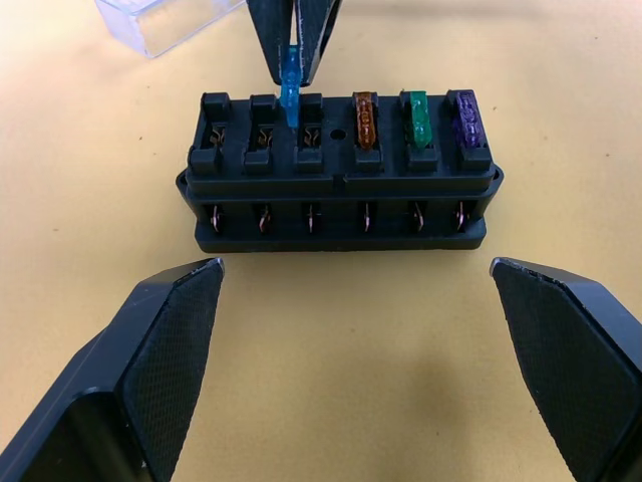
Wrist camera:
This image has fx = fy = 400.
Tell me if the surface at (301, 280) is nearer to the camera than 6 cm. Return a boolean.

false

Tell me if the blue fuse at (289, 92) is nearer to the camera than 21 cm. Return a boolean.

true

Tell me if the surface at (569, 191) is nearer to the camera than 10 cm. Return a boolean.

false

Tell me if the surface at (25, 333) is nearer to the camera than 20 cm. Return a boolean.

true

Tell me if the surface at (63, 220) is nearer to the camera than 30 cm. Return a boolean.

true

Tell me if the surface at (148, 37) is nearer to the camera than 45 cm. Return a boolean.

true

